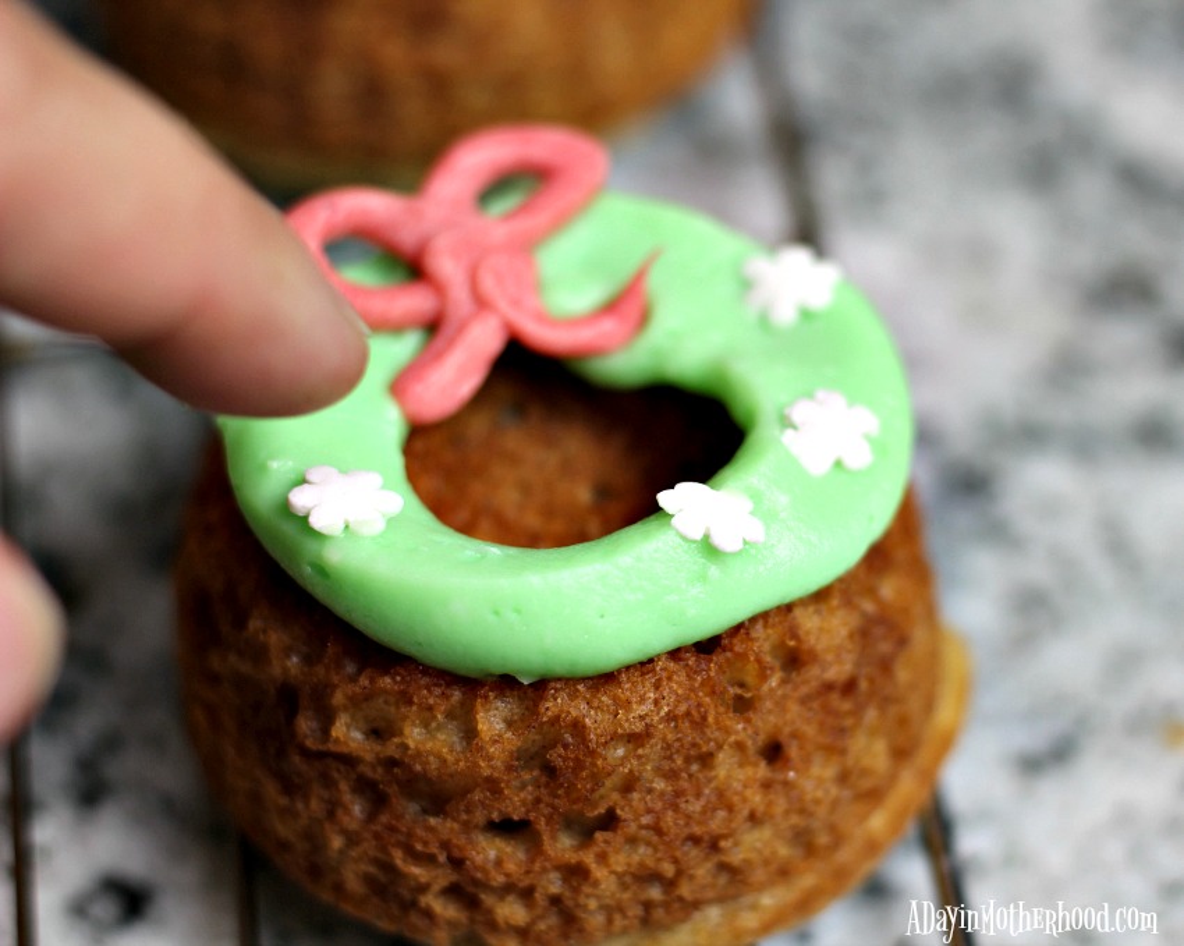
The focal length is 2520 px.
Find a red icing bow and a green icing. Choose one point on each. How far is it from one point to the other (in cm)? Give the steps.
Red icing bow: at (472, 262), depth ≈ 21.8 cm
Green icing: at (645, 556), depth ≈ 19.5 cm
Offset across the image ≈ 2.9 cm
Depth offset = 21.8 - 19.5 = 2.3 cm
Straight-line distance = √(offset across the image² + depth offset²) = √(2.9² + 2.3²) = 3.7 cm
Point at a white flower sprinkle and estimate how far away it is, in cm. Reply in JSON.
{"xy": [344, 500], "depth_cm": 19.8}
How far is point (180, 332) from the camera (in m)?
0.171
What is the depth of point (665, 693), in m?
0.197
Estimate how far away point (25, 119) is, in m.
0.162
